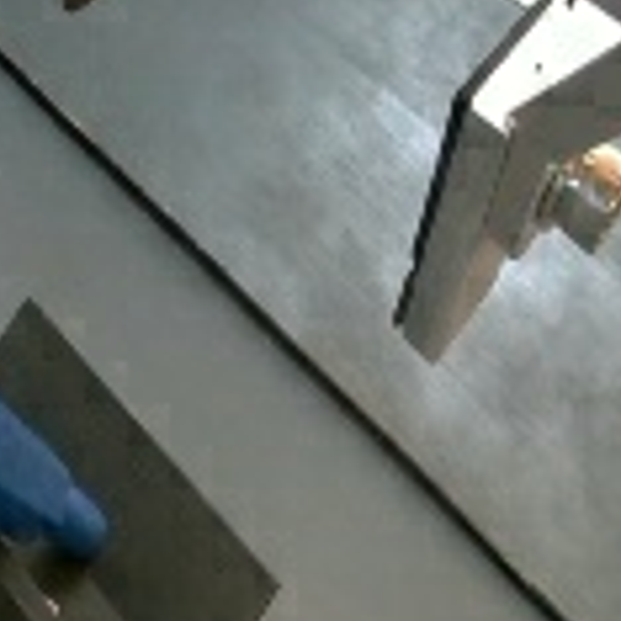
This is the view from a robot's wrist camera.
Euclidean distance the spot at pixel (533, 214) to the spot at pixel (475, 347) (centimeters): 31.7
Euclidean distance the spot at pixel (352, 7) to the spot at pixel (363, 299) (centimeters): 13.5
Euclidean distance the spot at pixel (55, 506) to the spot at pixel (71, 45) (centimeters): 31.0
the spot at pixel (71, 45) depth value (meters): 0.480
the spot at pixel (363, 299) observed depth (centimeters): 43.0
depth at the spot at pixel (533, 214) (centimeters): 10.9
